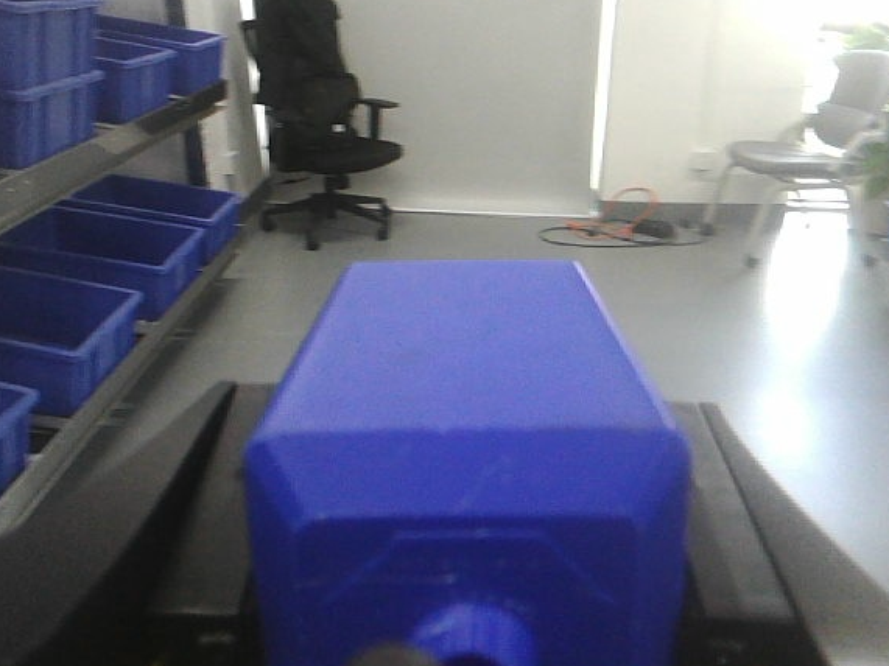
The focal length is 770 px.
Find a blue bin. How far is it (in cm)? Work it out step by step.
Position in the image: (469, 459)
Endpoints: (246, 475), (688, 475)
Apparent size = 688 - 246 = 442 px
True size ≈ 4.2 cm
Depth = focal length × true size / apparent size = 770 × 4.2 / 442 = 7.3 cm
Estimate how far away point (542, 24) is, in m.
3.459
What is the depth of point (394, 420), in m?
0.077
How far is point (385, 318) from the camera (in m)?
0.099
